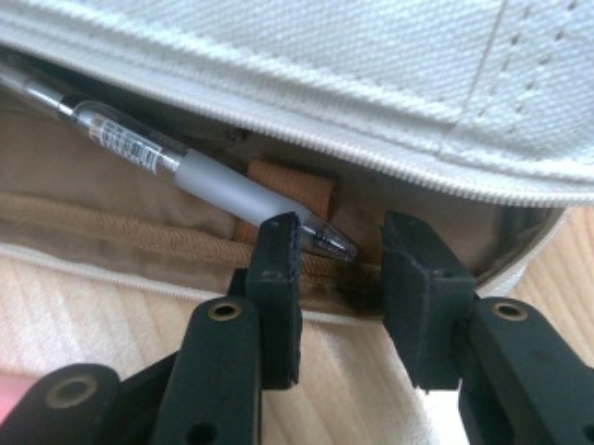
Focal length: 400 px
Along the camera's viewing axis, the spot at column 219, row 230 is 123 mm out.
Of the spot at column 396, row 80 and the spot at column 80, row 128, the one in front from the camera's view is the spot at column 396, row 80.
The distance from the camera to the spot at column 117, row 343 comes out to 118 mm.
